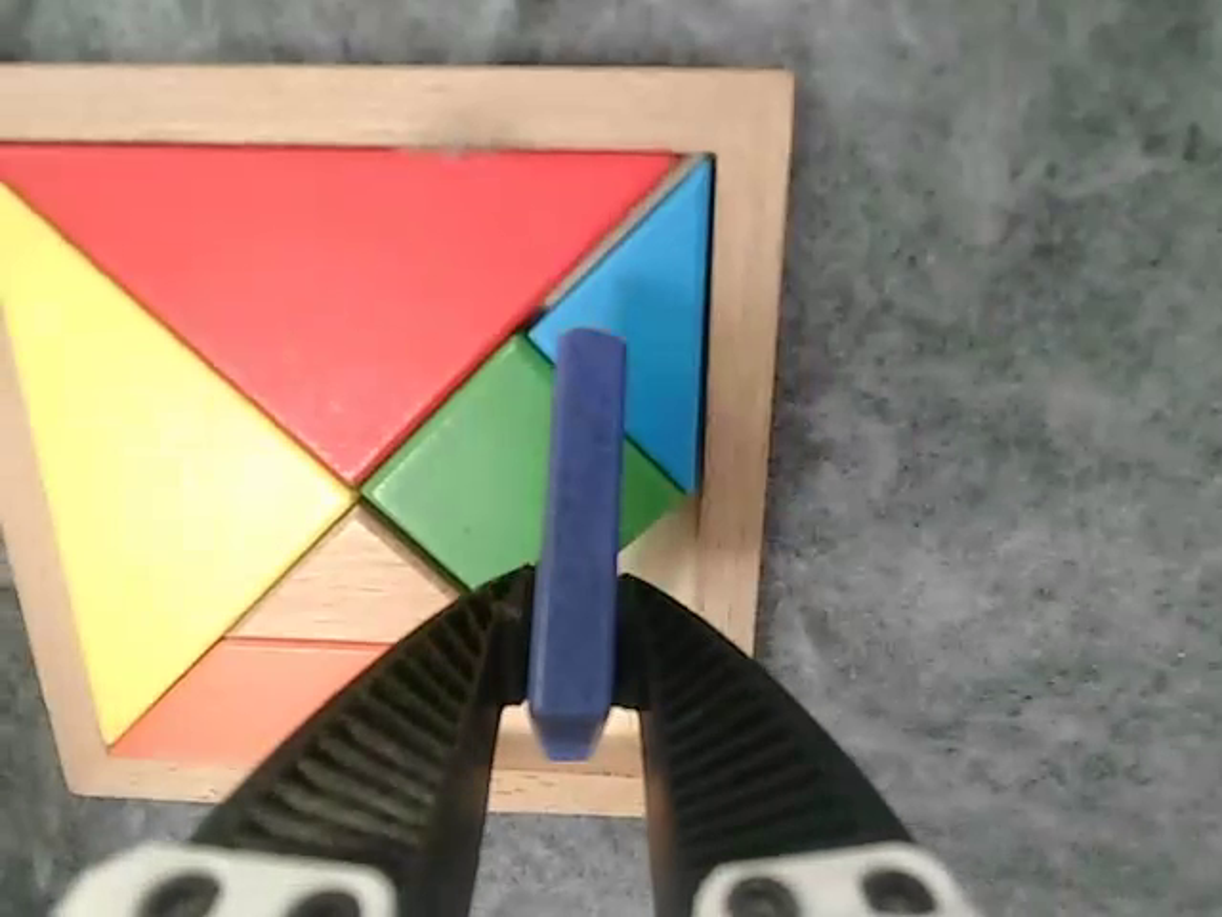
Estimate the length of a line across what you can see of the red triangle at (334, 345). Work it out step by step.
Real span ~ 4.7 cm
Edge pixels: (333, 470), (338, 149)
Span in pixels = sqrt((338 - 333)**2 + (470 - 149)**2) = 321 px
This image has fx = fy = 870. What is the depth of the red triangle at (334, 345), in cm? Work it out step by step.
Depth = focal length * real span / span in pixels = 870 * 4.7 / 321 = 12.7 cm
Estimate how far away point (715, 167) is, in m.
0.118
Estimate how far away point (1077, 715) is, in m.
0.155
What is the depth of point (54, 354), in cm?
13.0
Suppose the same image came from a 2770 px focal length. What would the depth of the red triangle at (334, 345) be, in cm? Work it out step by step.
Depth = focal length * real span / span in pixels = 2770 * 4.7 / 321 = 40.6 cm
